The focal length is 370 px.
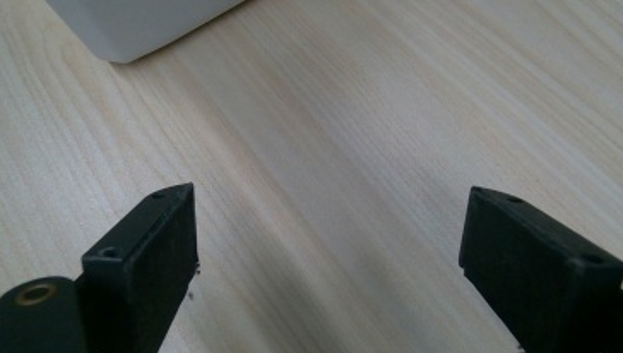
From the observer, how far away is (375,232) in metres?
0.140

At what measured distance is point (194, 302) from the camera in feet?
0.420

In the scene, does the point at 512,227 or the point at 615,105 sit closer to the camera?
the point at 512,227

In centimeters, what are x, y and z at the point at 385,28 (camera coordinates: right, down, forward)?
(3.3, -6.7, 16.9)

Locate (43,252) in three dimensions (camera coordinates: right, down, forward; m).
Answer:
(-0.098, 0.028, 0.130)

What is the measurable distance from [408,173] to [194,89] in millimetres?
94

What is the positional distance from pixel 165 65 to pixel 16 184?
75mm

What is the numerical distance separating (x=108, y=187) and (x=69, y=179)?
1.6cm

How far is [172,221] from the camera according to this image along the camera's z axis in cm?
8.1

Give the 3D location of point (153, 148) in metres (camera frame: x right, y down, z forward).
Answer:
(-0.063, -0.011, 0.145)

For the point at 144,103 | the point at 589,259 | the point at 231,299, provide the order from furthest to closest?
the point at 144,103 → the point at 231,299 → the point at 589,259

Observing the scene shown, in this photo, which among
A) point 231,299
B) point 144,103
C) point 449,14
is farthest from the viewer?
point 449,14

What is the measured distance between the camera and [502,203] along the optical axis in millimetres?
86

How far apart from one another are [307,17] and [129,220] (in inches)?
5.05

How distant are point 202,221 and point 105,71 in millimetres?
80

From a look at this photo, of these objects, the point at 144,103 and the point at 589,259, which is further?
the point at 144,103

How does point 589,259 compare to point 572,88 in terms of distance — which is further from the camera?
point 572,88

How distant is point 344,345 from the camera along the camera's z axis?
0.416 feet

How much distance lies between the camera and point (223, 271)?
0.132m

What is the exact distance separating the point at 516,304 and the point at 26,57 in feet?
0.654

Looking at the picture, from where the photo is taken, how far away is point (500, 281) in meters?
0.085

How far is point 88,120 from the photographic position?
0.147m

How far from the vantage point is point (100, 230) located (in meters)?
0.133
